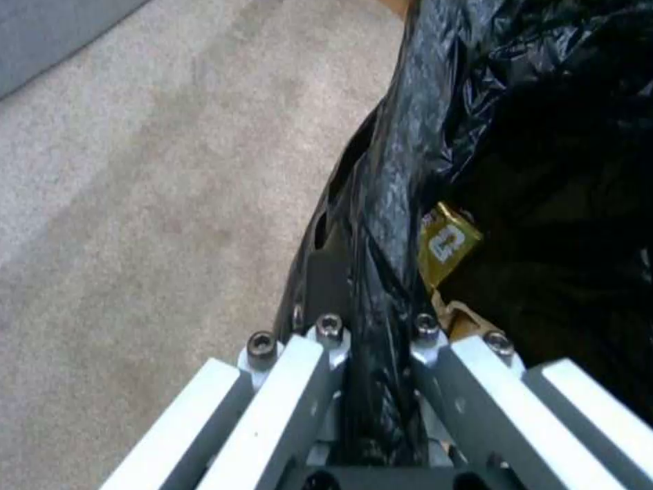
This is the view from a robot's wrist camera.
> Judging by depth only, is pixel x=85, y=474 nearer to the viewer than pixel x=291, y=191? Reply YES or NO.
YES
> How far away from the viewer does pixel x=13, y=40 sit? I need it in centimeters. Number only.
41.2
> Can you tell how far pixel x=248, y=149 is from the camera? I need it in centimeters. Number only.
53.6
